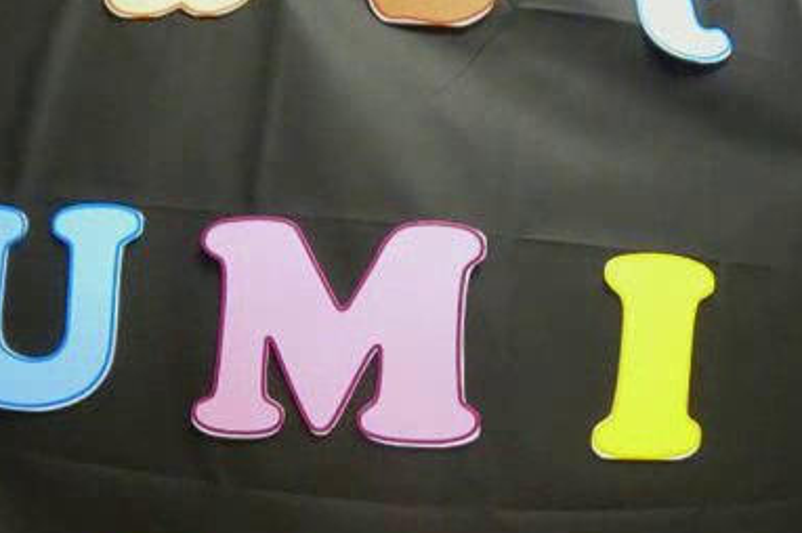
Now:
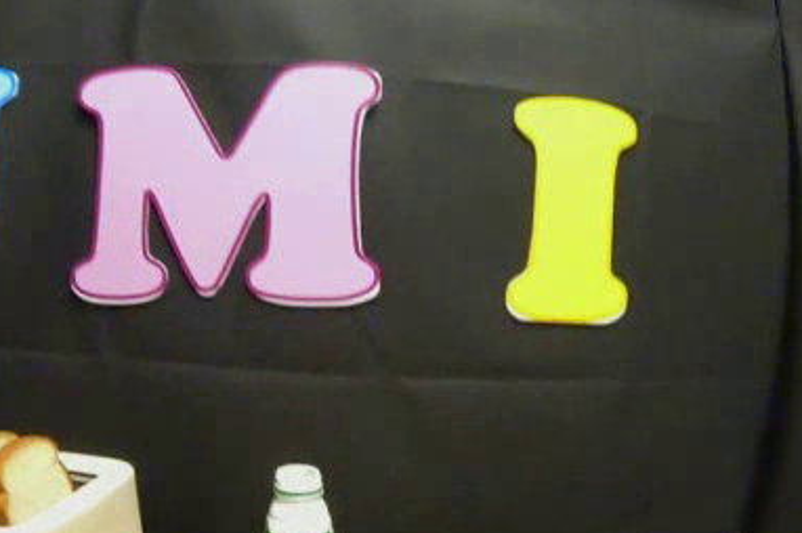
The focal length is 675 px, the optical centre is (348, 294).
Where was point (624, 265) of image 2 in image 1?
[699, 407]
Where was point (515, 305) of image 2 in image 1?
[600, 445]
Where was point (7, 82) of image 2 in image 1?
[133, 221]
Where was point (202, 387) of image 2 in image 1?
[313, 514]
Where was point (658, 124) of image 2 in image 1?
[733, 273]
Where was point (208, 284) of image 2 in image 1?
[322, 424]
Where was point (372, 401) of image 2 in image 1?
[470, 530]
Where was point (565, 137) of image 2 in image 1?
[650, 290]
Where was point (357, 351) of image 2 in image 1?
[457, 486]
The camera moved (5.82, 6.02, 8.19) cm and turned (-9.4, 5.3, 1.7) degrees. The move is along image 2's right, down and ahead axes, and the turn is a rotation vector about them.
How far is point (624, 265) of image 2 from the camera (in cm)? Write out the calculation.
Same point in image 1: (699, 407)
Lens distortion: too large to triangulate
Depth by eye: about 83.2 cm
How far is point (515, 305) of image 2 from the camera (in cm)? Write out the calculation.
Same point in image 1: (600, 445)
Lens distortion: too large to triangulate
Depth by eye: about 82.0 cm
